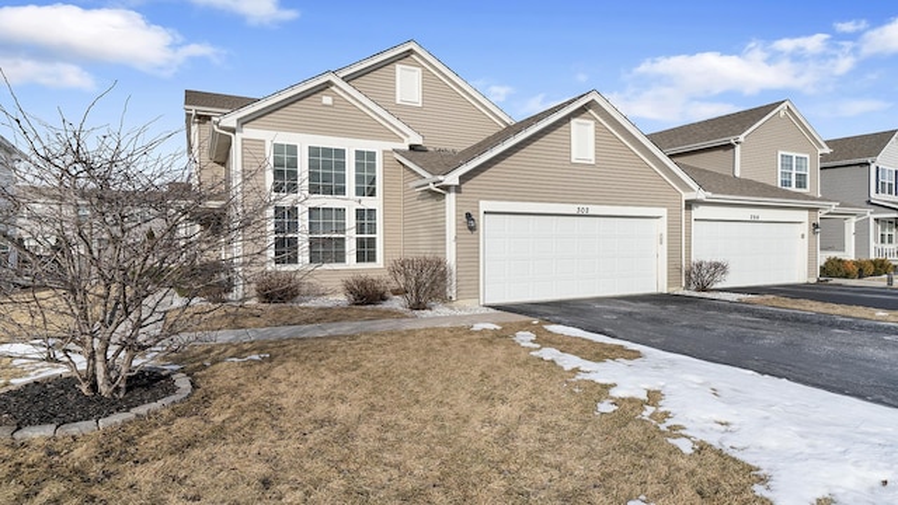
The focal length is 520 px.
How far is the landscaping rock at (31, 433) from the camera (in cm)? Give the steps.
Edge pixels: (12, 434), (56, 429)
True size ≈ 36.4 cm
Apparent size = √((56 - 12)² + (434 - 429)²) = 44 px
Depth = focal length × true size / apparent size = 520 × 36.4 / 44 = 430.2 cm
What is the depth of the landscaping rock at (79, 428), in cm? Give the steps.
Edge pixels: (55, 432), (97, 425)
True size ≈ 36.7 cm
Apparent size = √((97 - 55)² + (432 - 425)²) = 43 px
Depth = focal length × true size / apparent size = 520 × 36.7 / 43 = 443.8 cm
